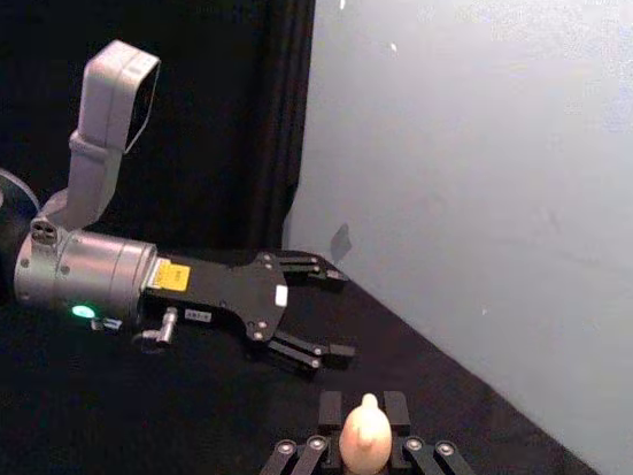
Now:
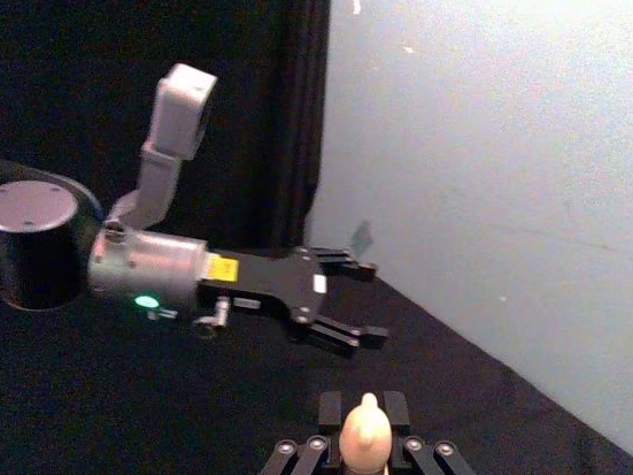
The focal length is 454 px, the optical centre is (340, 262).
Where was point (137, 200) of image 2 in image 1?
[67, 197]
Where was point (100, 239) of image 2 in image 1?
[28, 240]
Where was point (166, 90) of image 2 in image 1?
[94, 70]
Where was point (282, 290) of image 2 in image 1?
[238, 302]
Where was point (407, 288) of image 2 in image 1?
[385, 296]
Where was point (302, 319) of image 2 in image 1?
[258, 335]
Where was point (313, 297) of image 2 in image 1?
[272, 310]
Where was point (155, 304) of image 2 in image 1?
[92, 314]
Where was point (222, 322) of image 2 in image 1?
[167, 338]
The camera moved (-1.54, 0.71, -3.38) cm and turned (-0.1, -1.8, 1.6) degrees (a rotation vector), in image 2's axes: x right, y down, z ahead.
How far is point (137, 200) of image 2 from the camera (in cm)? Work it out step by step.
In image 1: (67, 197)
Lens distortion: small
With the camera's turn undone = (67, 197) rotated by (0.1, 1.8, -1.6) degrees = (84, 205)
Disparity in x = 84 - 137 = -53 px
Pixels from centre = 84 - 340 = -256 px
Depth = (focal length * move right - pixels from centre * move ahead) / disparity = (454 * (-1.54) - (-256) * (-3.38)) / (-53) = (-699.16 - 865.28) / (-53) = -1564.44 / (-53) = 29.5 cm
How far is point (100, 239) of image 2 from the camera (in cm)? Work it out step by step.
In image 1: (28, 240)
Lens distortion: small
With the camera's turn undone = (28, 240) rotated by (0.1, 1.8, -1.6) degrees = (48, 248)
Disparity in x = 48 - 100 = -52 px
Pixels from centre = 48 - 340 = -292 px
Depth = (focal length * move right - pixels from centre * move ahead) / disparity = (454 * (-1.54) - (-292) * (-3.38)) / (-52) = (-699.16 - 986.96) / (-52) = -1686.12 / (-52) = 32.4 cm
